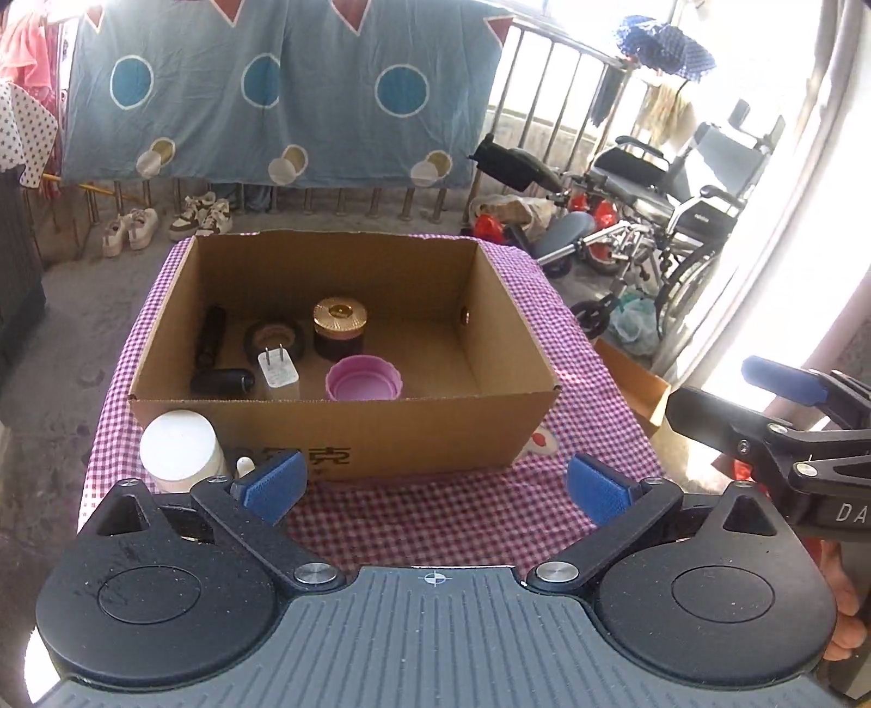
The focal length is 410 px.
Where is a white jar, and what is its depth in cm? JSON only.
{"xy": [180, 452], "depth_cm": 18.7}
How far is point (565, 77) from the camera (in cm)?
133.1
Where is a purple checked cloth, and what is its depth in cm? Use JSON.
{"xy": [436, 512], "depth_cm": 30.7}
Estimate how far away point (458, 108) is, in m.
1.330
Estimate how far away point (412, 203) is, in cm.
163.4
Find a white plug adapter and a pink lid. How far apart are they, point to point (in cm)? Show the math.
White plug adapter: pixel (279, 372), depth ≈ 31.1 cm
Pink lid: pixel (363, 377), depth ≈ 37.8 cm
Difference across the image ≈ 5.8 cm
Depth difference = 37.8 − 31.1 = 6.7 cm
Straight-line distance = √(difference across the image² + depth difference²) = √(5.8² + 6.7²) = 8.9 cm
